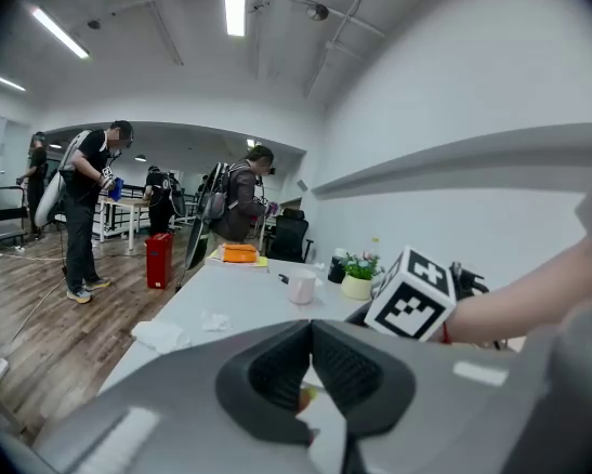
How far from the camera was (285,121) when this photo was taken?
2.361 meters

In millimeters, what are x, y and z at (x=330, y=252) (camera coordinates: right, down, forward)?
(382, 174, 1770)

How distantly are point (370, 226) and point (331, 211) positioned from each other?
80.0 cm

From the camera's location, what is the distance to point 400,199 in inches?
36.68

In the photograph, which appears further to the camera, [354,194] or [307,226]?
[307,226]

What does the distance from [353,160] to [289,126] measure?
167.0 cm

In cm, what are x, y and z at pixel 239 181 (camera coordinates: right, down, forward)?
(-40.6, -40.1, 111.7)

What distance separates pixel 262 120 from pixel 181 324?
2865 millimetres

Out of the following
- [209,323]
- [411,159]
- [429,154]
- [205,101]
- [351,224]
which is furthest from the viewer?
[205,101]

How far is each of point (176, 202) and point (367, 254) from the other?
2811mm

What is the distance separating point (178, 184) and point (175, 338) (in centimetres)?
293.9

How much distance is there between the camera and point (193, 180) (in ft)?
13.205

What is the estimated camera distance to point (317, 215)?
95.20 inches

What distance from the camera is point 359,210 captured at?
54.57 inches

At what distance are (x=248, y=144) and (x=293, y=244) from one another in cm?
314.4

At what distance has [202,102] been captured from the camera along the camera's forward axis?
6.488ft

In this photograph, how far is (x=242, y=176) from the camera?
1.126 metres

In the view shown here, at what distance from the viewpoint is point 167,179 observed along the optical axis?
2.117 metres

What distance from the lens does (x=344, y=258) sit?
638 millimetres

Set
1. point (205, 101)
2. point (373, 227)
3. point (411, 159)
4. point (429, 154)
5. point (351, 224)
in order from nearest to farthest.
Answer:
1. point (429, 154)
2. point (411, 159)
3. point (373, 227)
4. point (351, 224)
5. point (205, 101)

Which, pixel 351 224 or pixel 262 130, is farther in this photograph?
pixel 262 130

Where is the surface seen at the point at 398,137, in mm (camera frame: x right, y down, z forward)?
(622, -613, 806)

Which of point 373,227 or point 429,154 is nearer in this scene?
point 429,154
